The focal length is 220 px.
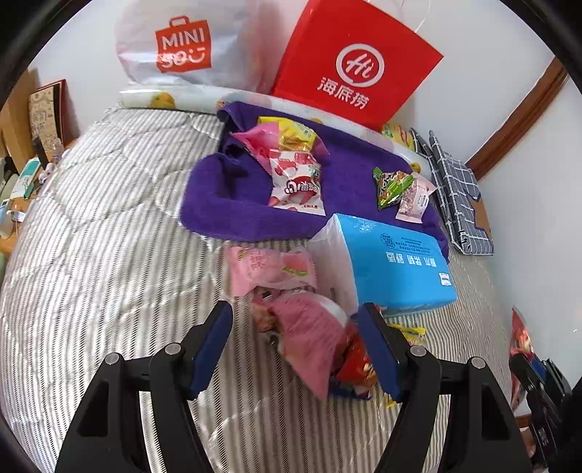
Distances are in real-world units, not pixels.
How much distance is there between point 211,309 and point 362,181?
28.2 centimetres

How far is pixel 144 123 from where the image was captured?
23.3 cm

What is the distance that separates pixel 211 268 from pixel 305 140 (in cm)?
16.6

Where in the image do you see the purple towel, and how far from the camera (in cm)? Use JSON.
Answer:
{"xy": [232, 189], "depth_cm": 22.4}

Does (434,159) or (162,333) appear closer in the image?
(162,333)

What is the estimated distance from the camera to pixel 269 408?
0.136m

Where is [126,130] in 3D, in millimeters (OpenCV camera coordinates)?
(-239, -165, 214)

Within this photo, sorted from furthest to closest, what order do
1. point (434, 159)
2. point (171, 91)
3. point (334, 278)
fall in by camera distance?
1. point (434, 159)
2. point (171, 91)
3. point (334, 278)

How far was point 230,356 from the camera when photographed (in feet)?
0.485

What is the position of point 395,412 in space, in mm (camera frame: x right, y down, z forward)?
(102, 168, 165)

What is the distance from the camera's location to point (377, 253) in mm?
176

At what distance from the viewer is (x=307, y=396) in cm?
15.1

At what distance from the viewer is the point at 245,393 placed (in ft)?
0.448

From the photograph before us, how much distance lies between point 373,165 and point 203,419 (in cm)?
42.8

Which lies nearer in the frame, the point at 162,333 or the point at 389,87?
the point at 162,333

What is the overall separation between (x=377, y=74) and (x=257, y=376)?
45.5cm

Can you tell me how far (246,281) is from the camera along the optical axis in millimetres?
166

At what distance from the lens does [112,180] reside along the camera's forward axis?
0.578 ft
